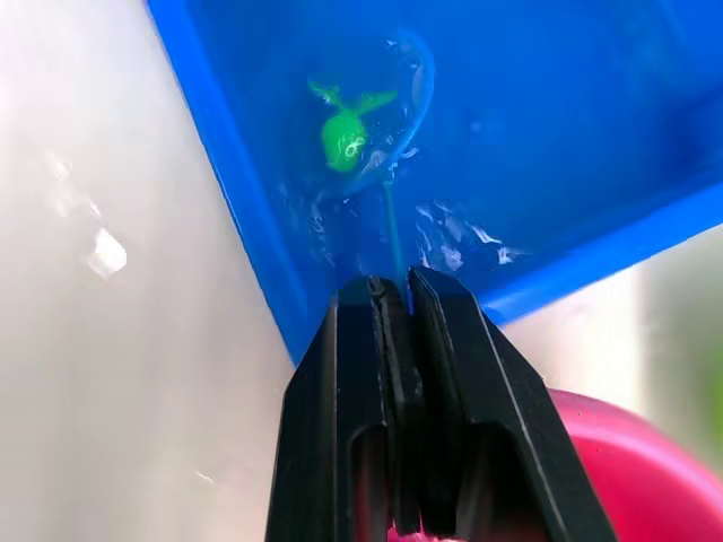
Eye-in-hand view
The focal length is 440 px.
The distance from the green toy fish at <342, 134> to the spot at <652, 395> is 6.9 inches.
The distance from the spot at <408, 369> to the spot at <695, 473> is 3.7 inches.
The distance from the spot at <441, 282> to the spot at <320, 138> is 3.8 inches.
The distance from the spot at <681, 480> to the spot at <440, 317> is 3.6 inches.
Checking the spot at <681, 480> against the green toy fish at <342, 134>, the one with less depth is the spot at <681, 480>.
